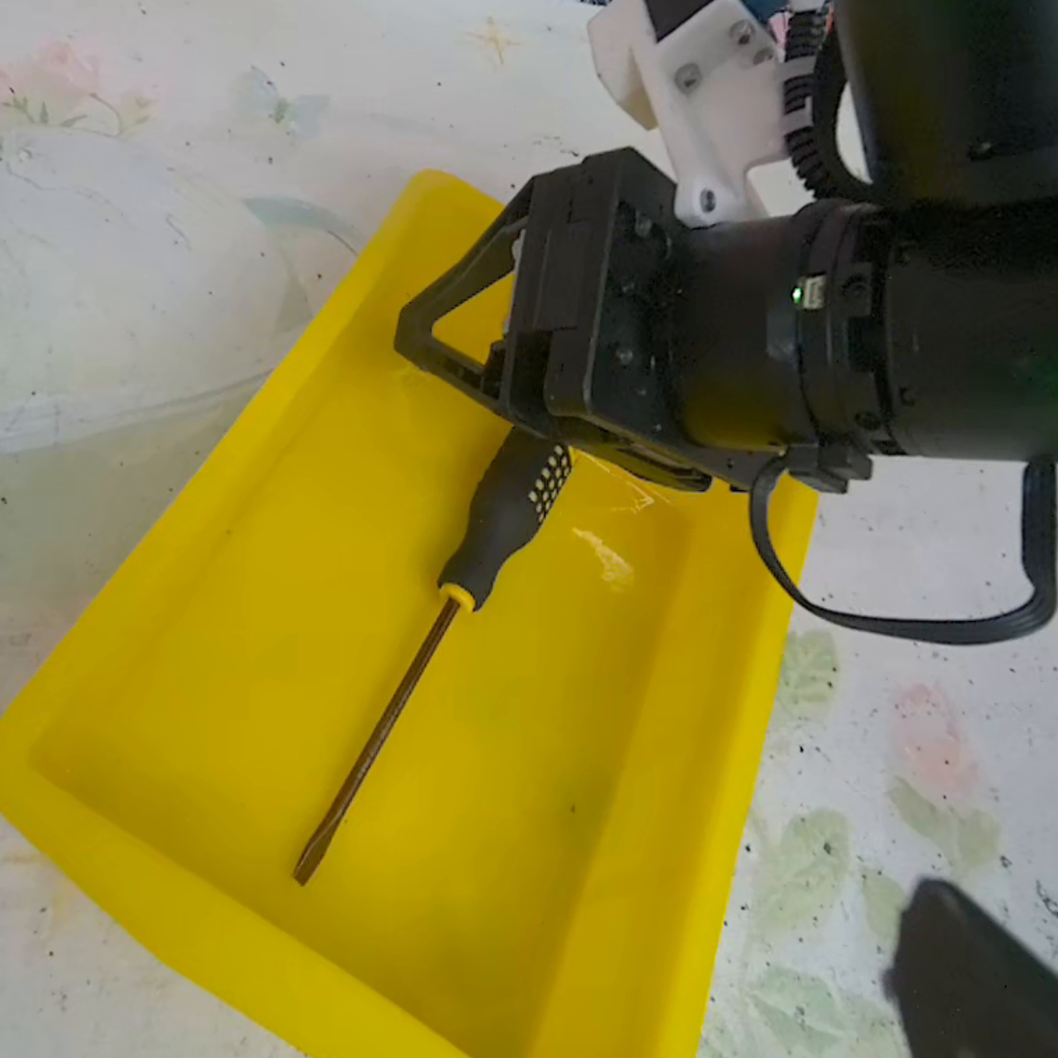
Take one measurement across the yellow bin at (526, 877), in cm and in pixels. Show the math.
Actual size ≈ 17.2 cm
Opposite edges: (193, 479), (730, 889)
Size in pixels = sqrt((730 - 193)^2 + (889 - 479)^2) = 676 px
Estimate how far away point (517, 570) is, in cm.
34.5
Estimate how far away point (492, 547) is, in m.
0.321
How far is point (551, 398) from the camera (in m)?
0.231
